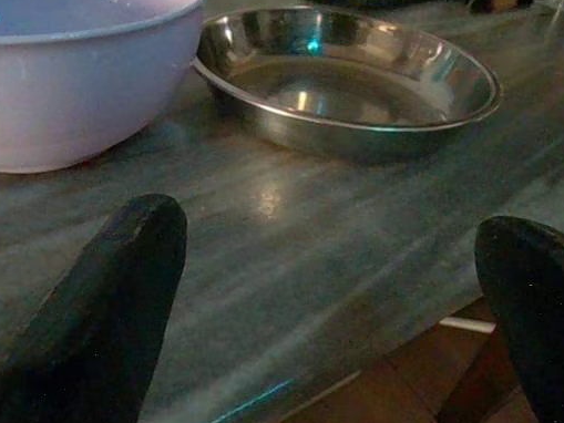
> Checking: how far is the surface at x=152, y=168 from my camera right now (centimetres)?
~20.3 centimetres
> Find the real distance, not the image one, between the surface at x=152, y=168 and the lilac bowl seen at x=52, y=54. [centimetres]
~7.1 centimetres
> checking depth order, the lilac bowl seen at x=52, y=54 or the dish seen at x=350, y=78 nearer the camera?
the lilac bowl
> distance the surface at x=32, y=276 and the dish seen at x=350, y=78
[centimetres]
~21.6 centimetres
> Under 10 centimetres from the camera, the surface at x=32, y=276? Answer yes or no.
no
> Which is farther from the spot the photo was taken from, the surface at x=386, y=230 or the surface at x=554, y=53?
the surface at x=554, y=53
